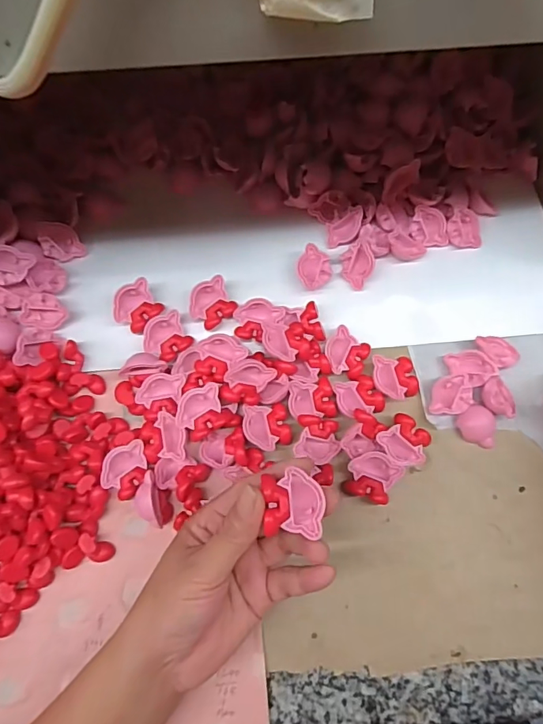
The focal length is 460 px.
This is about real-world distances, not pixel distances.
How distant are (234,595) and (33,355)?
0.23m

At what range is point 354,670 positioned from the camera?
0.981ft

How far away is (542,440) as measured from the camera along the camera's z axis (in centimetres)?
35.2

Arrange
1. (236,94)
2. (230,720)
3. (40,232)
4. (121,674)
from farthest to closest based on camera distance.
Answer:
(236,94), (40,232), (230,720), (121,674)

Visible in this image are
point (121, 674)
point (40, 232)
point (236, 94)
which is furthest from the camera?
point (236, 94)

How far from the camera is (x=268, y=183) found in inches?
15.37

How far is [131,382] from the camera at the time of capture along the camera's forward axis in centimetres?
35.7

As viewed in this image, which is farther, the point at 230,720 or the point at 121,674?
the point at 230,720

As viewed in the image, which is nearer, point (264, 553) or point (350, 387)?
point (264, 553)

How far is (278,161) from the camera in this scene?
38.8 cm

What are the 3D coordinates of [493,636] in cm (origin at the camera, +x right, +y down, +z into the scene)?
(14.9, 18.4, 30.6)

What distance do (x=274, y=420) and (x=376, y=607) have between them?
0.14m

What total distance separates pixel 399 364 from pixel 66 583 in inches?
11.30

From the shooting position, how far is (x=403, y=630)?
0.31 metres

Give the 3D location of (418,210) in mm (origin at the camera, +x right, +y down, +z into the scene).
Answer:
(121, -124, 374)

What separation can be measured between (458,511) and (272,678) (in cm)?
17.0

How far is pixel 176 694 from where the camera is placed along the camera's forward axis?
25.4cm

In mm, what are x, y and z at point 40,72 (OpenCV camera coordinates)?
(-82, -103, 163)

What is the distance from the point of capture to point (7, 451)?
0.31m

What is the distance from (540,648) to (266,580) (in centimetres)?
19.5

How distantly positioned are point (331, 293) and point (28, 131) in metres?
0.29

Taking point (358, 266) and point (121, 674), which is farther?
point (358, 266)

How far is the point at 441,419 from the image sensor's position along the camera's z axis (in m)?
0.35
